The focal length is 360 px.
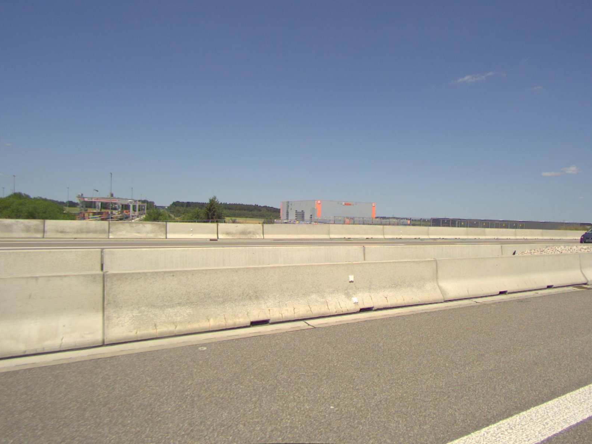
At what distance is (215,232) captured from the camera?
26232 millimetres

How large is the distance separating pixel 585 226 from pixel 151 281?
3015 inches

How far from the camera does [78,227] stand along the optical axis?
2289cm

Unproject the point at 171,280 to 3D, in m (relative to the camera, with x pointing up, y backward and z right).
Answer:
(-0.75, -4.83, -1.66)

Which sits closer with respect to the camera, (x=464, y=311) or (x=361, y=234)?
(x=464, y=311)

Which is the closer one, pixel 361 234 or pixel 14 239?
pixel 14 239

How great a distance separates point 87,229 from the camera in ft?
75.7

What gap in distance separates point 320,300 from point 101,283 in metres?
3.18

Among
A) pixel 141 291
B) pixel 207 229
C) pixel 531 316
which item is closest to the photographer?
pixel 141 291

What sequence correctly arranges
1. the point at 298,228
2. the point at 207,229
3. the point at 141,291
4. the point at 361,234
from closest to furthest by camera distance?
the point at 141,291 → the point at 207,229 → the point at 298,228 → the point at 361,234

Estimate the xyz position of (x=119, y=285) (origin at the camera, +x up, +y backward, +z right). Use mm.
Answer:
(-744, -4461, -2162)

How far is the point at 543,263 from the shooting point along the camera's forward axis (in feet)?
31.3

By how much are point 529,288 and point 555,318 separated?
3039 millimetres

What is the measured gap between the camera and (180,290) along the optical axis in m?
4.86

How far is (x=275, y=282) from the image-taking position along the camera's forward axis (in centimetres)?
557

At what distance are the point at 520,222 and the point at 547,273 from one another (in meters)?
45.0

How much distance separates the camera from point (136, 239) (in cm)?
2214

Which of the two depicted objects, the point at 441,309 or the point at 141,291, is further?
the point at 441,309

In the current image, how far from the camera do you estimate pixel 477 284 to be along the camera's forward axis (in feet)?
26.2

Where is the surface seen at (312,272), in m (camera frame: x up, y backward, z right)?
(-0.78, -5.91, 0.27)

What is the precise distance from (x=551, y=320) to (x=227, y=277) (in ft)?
17.2

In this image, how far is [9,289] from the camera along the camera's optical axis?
12.9 feet

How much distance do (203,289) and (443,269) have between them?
5.03 m
